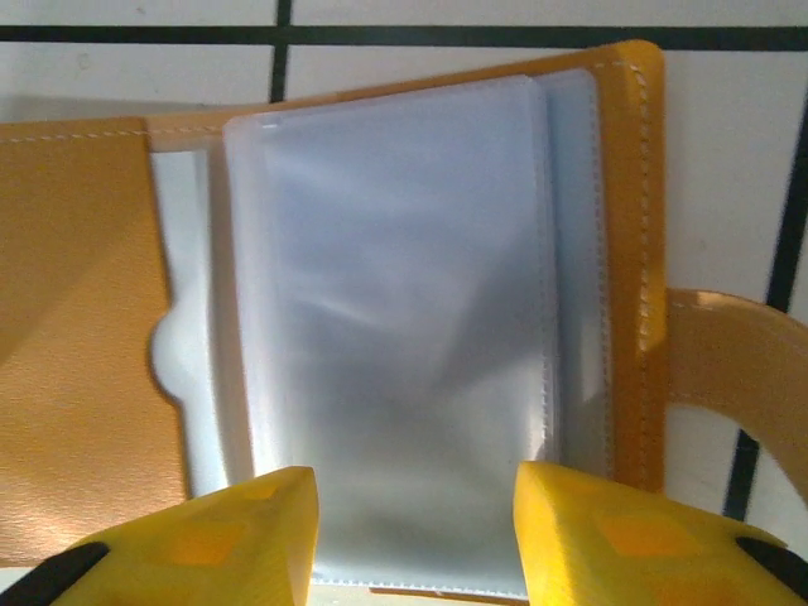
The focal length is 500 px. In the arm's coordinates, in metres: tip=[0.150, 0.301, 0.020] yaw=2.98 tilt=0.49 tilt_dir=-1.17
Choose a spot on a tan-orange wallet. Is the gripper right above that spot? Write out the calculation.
Tan-orange wallet: pixel (91, 453)
Where the gripper would land: (418, 486)
Offset right in the picture ≈ -0.087 m
Offset up in the picture ≈ -0.002 m
Picture right, in the arm's axes = (cos(yaw), sin(yaw)) = (cos(2.98), sin(2.98)) = (-0.987, 0.161)
Picture up, in the arm's axes = (-sin(yaw), cos(yaw)) = (-0.161, -0.987)
Move = offset right × picture right + offset up × picture up = -0.087 × (-0.987, 0.161) + (-0.002) × (-0.161, -0.987) = (0.086, -0.012) m
Target = tip + move = (0.150, 0.301) + (0.086, -0.012) = (0.236, 0.289) m
Length of the move = √(0.086² + (-0.012)²) = 0.087 m
Lined up (within 0.02 m)? 0.087 ≥ 0.02, so no
